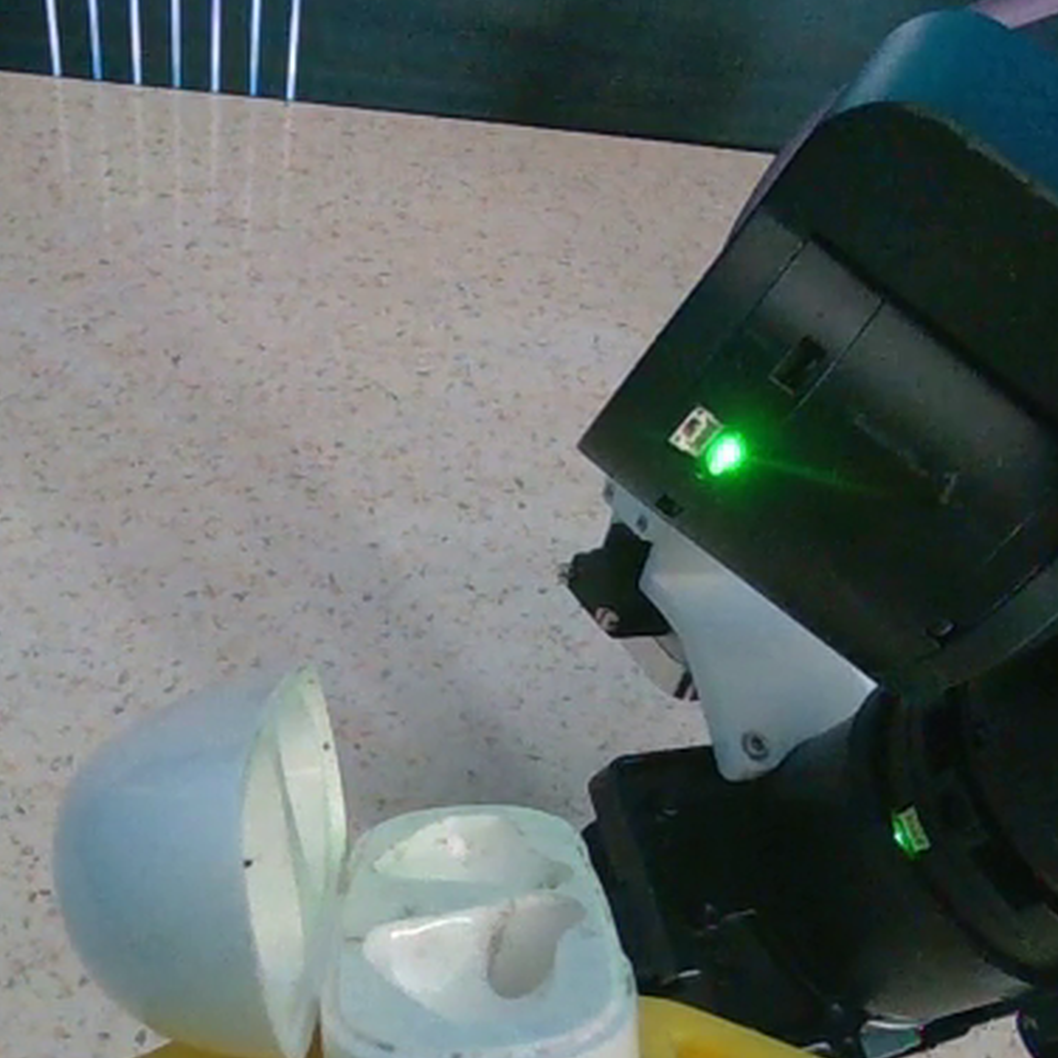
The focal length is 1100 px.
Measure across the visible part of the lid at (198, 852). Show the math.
True span ≈ 2.3 cm
Endpoints: (173, 1036), (222, 690)
Span in pixels = √((222 − 173)² + (1036 − 690)²) = 349 px
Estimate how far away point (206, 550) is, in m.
0.363
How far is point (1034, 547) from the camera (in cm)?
12.8
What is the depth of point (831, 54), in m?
0.581
